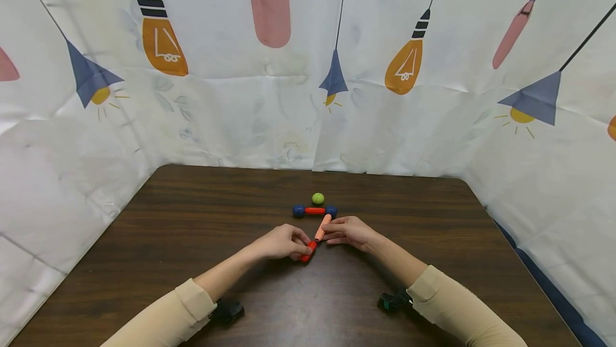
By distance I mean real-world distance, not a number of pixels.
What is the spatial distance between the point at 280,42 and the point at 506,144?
653 millimetres

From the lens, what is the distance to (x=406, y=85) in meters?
0.52

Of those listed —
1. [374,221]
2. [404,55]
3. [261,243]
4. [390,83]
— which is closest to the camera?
[261,243]

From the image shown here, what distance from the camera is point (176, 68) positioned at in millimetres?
507

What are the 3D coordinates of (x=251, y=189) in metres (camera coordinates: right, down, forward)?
(-0.197, 0.051, 0.667)

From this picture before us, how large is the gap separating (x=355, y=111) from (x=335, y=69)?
0.15m

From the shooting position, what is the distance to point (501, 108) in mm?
608

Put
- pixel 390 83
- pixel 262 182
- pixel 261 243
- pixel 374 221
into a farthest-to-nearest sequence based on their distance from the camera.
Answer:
pixel 262 182 → pixel 374 221 → pixel 390 83 → pixel 261 243

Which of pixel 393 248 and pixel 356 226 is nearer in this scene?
pixel 393 248

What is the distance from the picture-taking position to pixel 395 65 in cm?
48.2

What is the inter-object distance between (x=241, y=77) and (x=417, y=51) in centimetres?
39.4

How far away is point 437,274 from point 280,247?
0.29 metres

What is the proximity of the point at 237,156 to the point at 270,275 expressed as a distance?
0.40 meters

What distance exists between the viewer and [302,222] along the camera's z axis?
59.3 centimetres

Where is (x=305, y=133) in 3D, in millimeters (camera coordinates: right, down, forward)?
(-34, -135, 668)

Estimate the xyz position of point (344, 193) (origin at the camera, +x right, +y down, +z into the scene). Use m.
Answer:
(0.084, 0.067, 0.688)

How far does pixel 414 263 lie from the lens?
42.3 cm

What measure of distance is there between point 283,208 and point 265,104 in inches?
12.33

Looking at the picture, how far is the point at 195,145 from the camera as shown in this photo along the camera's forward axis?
668 mm

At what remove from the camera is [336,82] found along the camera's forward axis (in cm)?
51.1

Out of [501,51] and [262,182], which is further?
[262,182]

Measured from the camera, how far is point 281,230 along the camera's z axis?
0.46 metres
